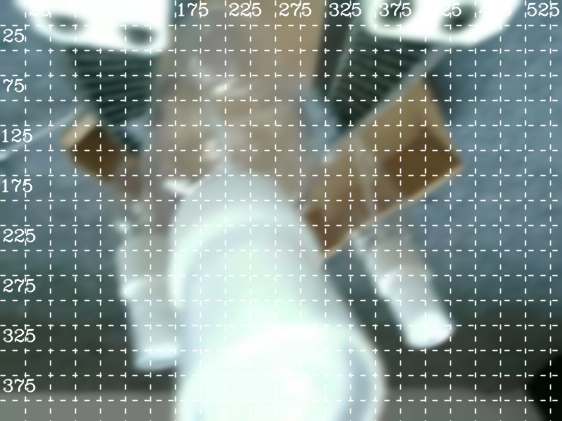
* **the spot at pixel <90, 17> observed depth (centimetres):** 6.8
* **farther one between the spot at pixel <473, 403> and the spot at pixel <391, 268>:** spot at pixel <473, 403>
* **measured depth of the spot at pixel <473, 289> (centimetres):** 36.6
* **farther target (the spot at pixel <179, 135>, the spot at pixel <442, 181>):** spot at pixel <442, 181>
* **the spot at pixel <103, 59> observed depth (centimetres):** 8.3
